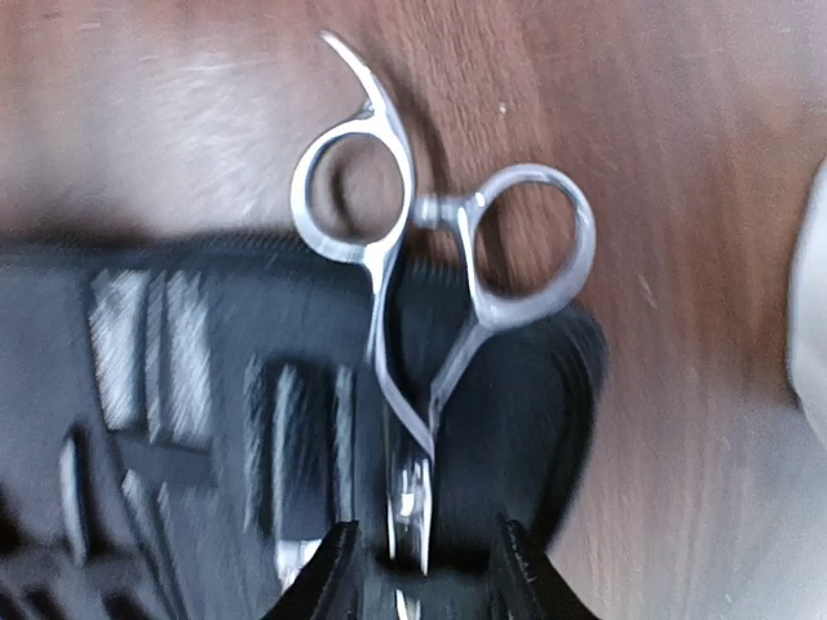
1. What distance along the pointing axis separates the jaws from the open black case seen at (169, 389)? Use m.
about 0.016m
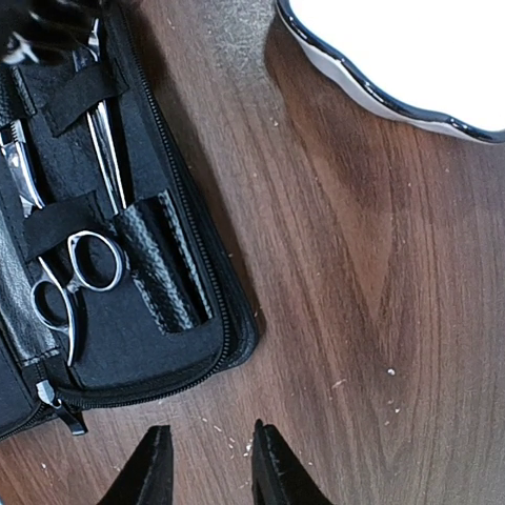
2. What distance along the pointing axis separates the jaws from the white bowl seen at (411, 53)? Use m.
about 0.040m
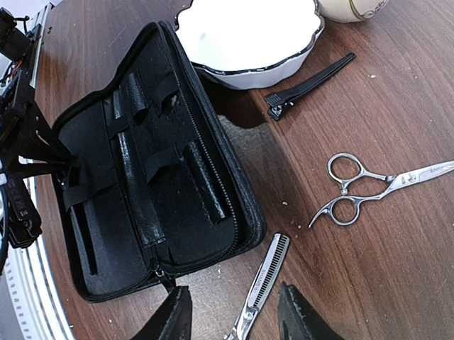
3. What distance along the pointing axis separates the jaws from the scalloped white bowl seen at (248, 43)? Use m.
about 0.185m
